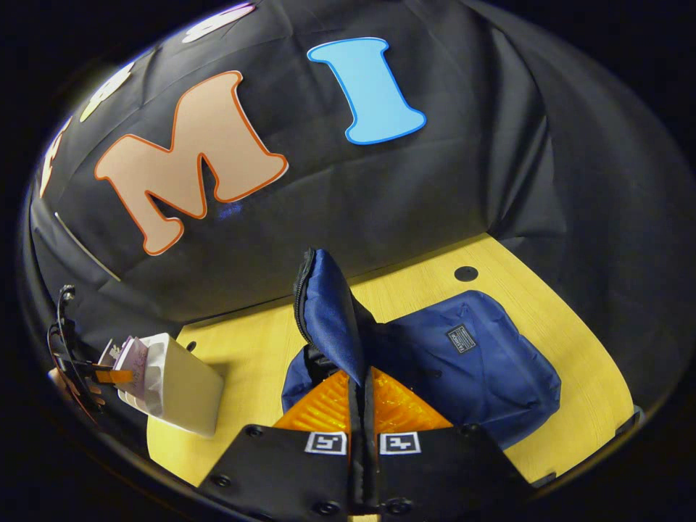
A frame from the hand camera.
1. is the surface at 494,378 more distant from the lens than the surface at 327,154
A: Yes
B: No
B
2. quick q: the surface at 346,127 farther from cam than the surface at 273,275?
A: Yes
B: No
B
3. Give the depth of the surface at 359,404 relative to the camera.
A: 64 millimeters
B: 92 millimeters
B
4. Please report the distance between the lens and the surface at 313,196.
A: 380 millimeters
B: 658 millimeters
A
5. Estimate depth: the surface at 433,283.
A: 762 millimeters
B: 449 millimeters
B
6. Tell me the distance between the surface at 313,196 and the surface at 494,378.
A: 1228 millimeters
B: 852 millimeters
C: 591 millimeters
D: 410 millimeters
D
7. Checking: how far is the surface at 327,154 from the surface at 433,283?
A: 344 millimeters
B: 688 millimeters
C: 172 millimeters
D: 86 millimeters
A
